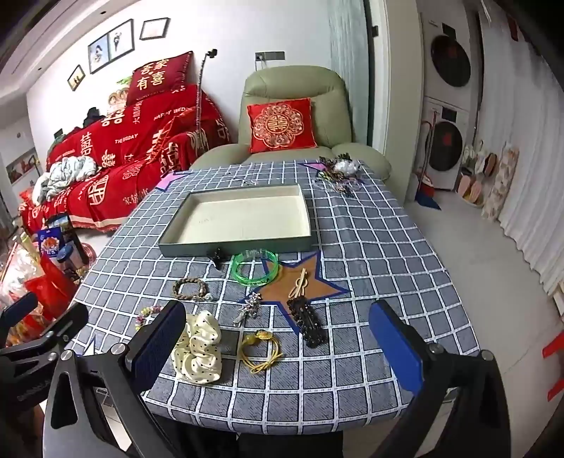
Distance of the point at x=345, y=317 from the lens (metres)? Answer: about 0.28 meters
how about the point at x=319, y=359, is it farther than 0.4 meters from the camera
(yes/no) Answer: no
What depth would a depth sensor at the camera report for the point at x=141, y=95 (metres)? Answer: about 1.34 meters
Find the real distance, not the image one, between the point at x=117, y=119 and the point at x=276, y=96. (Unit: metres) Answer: about 1.55 meters
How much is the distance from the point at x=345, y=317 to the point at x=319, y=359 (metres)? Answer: about 0.07 meters
